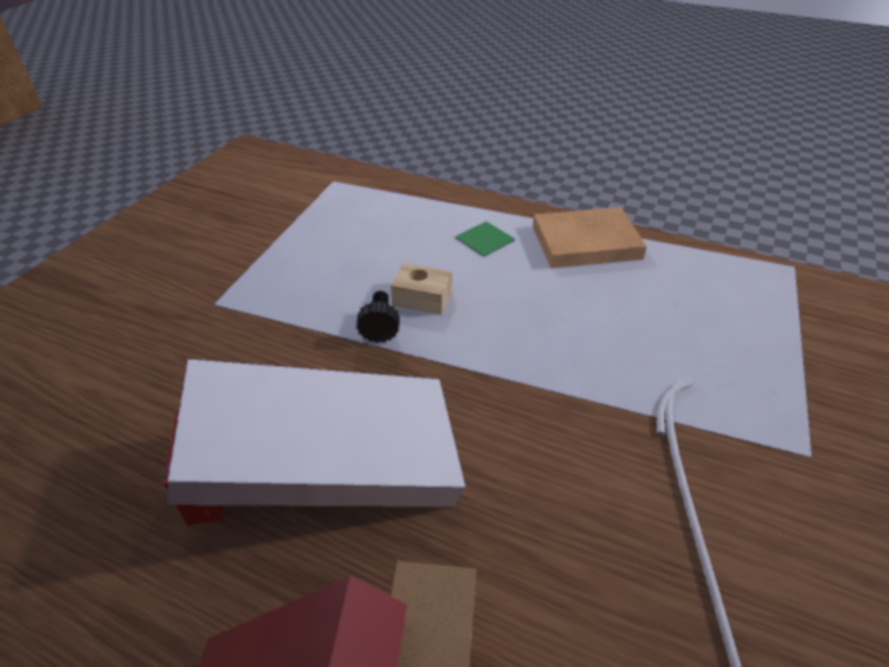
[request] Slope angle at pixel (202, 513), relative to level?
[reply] 90°
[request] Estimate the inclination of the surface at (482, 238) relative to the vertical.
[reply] 90°
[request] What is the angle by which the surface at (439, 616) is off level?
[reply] 0°
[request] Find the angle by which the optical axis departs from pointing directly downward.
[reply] 47°
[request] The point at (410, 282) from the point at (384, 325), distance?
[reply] 7 cm
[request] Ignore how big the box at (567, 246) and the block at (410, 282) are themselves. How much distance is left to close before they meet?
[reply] 13 cm
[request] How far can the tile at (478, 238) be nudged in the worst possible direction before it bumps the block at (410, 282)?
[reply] 8 cm
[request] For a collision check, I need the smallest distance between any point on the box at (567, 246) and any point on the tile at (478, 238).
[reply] 3 cm
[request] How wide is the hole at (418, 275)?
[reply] 2 cm
